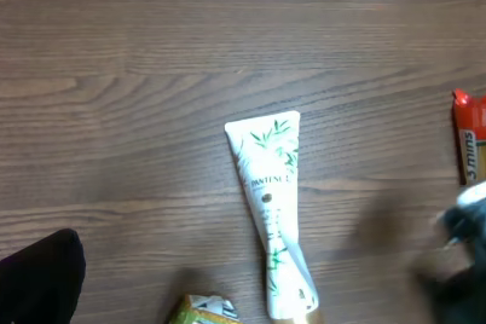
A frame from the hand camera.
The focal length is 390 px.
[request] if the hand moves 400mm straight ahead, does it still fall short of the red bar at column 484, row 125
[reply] nope
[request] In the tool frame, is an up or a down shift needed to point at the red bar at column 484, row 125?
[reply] down
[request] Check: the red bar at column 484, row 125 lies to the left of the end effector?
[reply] nope
